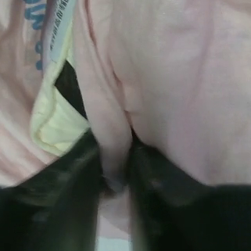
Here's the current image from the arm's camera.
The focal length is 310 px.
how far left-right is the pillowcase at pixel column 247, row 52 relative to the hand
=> Right 57 mm.
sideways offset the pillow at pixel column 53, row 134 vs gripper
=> Left 31 mm.
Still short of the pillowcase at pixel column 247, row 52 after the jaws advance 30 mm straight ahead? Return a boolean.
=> False
